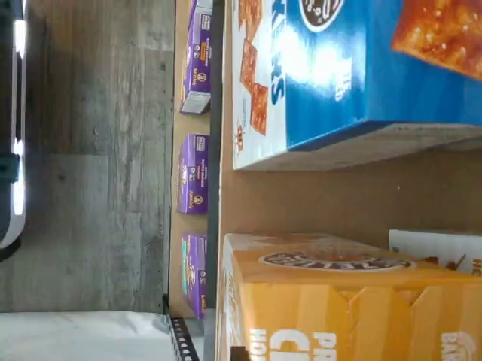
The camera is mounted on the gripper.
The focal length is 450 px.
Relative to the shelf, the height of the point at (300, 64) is 15.3 centimeters.
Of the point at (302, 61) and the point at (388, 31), the point at (388, 31) is higher.
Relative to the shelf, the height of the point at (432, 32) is 21.8 centimeters.
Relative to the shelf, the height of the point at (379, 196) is 0.0 centimeters.
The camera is 33.5 centimeters above the shelf.
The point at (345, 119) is 19.7 centimeters above the shelf.
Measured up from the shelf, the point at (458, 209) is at 0.0 centimeters.
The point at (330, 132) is 18.4 centimeters above the shelf.
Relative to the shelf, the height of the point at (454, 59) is 21.8 centimeters.
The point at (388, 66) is 21.4 centimeters above the shelf.
